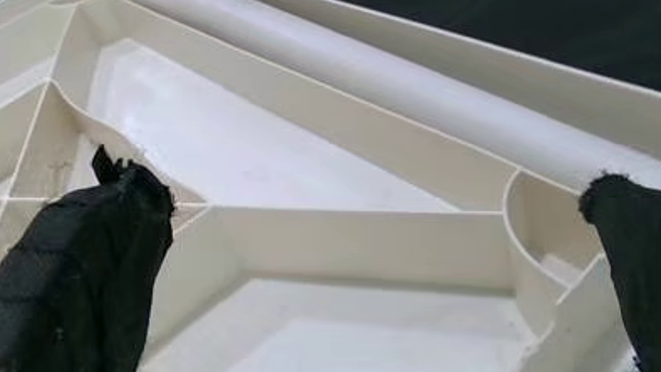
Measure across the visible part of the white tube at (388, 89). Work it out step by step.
Physical span: about 2.0 cm
Edge pixels: (382, 106), (401, 60)
Span in the image = sqrt((401 - 382)^2 + (106 - 60)^2) = 50 px
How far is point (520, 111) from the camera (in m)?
0.242
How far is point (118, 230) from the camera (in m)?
0.086
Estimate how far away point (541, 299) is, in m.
0.187
